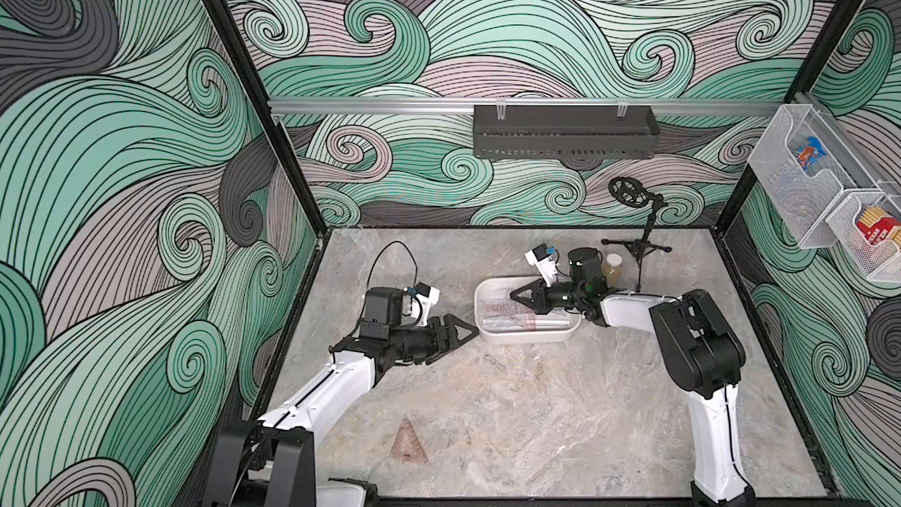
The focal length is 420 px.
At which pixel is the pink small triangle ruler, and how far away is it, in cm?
(407, 445), 84.6 cm
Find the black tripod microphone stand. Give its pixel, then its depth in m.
(633, 193), 0.980 m
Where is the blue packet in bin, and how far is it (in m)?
(807, 157), 0.857 m
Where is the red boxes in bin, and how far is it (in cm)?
(875, 225), 67.7 cm
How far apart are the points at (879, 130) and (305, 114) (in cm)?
118.0
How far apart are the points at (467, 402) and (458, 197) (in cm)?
55.6
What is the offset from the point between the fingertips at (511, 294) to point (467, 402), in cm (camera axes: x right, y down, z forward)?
-9.5, 22.5, -8.6
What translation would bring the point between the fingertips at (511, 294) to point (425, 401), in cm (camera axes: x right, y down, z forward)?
-18.5, 22.3, -8.4
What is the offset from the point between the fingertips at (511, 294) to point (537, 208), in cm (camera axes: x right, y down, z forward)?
8.1, -23.3, 23.7
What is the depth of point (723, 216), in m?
1.24
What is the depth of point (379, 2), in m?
0.82
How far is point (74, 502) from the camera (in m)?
0.55
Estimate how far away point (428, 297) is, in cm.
81.8
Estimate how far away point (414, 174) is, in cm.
115.8
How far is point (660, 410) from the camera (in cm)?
88.9
